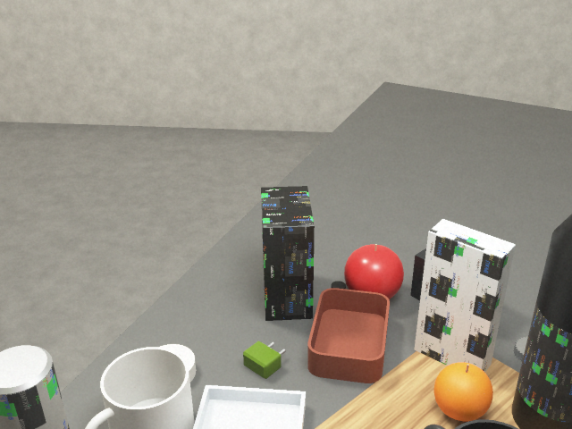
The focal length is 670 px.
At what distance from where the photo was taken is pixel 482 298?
0.737 meters

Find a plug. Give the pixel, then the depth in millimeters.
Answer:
(263, 359), 796 millimeters

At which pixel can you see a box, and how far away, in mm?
[462,294], 752 mm

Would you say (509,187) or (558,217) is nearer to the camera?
(558,217)

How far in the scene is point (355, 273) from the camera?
890 mm

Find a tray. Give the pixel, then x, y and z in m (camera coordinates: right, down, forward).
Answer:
[349, 334], at (0.082, 0.156, 0.860)

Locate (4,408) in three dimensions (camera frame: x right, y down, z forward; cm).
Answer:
(-26.4, 18.3, 63.6)

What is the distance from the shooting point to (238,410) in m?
0.753

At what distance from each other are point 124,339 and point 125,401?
0.419 feet

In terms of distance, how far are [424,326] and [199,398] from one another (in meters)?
0.282

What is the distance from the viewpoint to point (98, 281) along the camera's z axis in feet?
7.489

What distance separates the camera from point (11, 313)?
2.140m

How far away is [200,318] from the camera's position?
0.898 meters

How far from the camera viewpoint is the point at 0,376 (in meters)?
0.640

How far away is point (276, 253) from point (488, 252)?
26.3 cm

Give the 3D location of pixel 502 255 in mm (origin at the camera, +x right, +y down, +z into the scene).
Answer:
(232, 44, 704)

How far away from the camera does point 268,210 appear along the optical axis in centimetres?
85.1

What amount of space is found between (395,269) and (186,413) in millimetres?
340

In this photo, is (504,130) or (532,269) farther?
(504,130)

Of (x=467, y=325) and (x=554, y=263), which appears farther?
(x=467, y=325)
